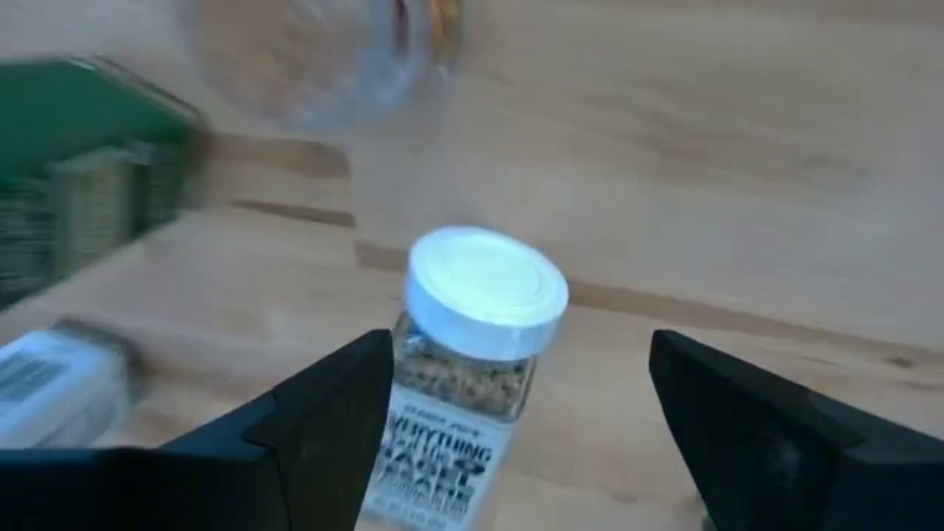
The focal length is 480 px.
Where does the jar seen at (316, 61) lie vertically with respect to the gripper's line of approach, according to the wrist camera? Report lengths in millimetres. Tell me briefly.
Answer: Target offset 63 mm up.
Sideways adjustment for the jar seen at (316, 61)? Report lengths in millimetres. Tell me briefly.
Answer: 57 mm to the left, roughly.
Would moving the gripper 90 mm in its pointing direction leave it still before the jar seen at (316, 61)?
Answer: no
